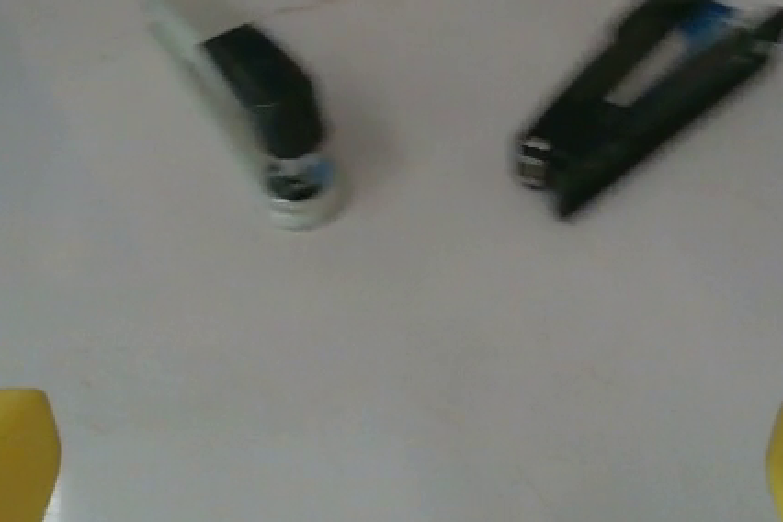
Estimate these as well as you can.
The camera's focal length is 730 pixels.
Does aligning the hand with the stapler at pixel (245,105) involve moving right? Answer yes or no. No.
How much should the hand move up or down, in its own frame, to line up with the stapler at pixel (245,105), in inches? down: 1.1
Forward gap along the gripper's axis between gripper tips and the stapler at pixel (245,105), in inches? 7.2
